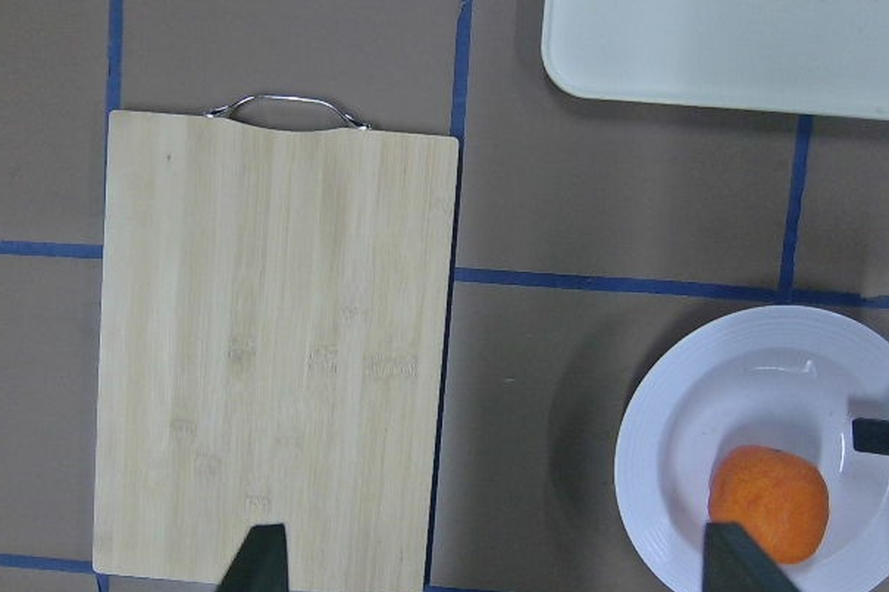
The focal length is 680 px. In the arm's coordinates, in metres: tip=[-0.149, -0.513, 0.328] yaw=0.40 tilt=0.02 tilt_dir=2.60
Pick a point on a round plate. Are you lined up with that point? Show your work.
Round plate: pixel (770, 375)
Going straight down, the gripper lands at: (459, 335)
Offset right in the image ~ 0.220 m
Offset up in the image ~ -0.028 m
Image right, in the arm's axes = (cos(yaw), sin(yaw)) = (cos(0.40), sin(0.40)) = (0.921, 0.389)
Image up, in the arm's axes = (-sin(yaw), cos(yaw)) = (-0.389, 0.921)
Move = offset right * image right + offset up * image up = 0.220 * (0.921, 0.389) + (-0.028) * (-0.389, 0.921) = (0.214, 0.060) m
Target = tip + move = (-0.149, -0.513) + (0.214, 0.060) = (0.065, -0.453) m
Length of the move = sqrt(0.214**2 + 0.060**2) = 0.222 m
Lined up (within 0.02 m)? 0.222 >= 0.02, so no
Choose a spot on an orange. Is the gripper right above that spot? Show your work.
Orange: pixel (770, 491)
Going straight down, the gripper lands at: (459, 335)
Offset right in the image ~ 0.199 m
Offset up in the image ~ -0.093 m
Image right, in the arm's axes = (cos(yaw), sin(yaw)) = (cos(0.40), sin(0.40)) = (0.921, 0.389)
Image up, in the arm's axes = (-sin(yaw), cos(yaw)) = (-0.389, 0.921)
Move = offset right * image right + offset up * image up = 0.199 * (0.921, 0.389) + (-0.093) * (-0.389, 0.921) = (0.219, -0.008) m
Target = tip + move = (-0.149, -0.513) + (0.219, -0.008) = (0.070, -0.521) m
Length of the move = sqrt(0.219**2 + (-0.008)**2) = 0.219 m
Lined up (within 0.02 m)? 0.219 >= 0.02, so no
